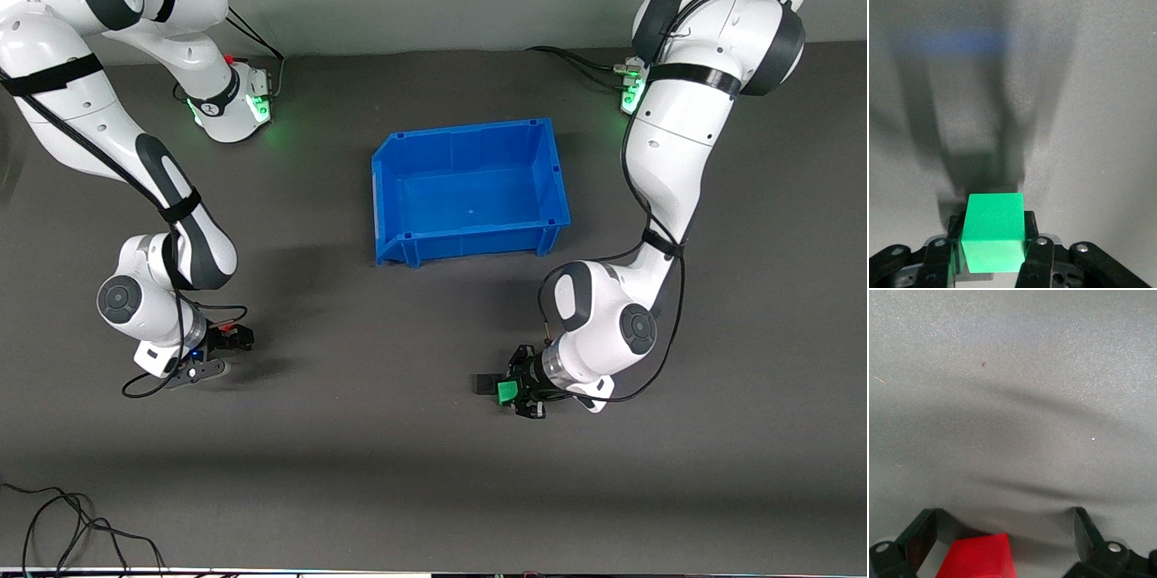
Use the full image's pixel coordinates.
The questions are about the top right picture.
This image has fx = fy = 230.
narrower than 2 inches, the green cube at column 994, row 231?
Yes.
Compute the depth of the green cube at column 994, row 231 in camera coordinates.
5 inches.
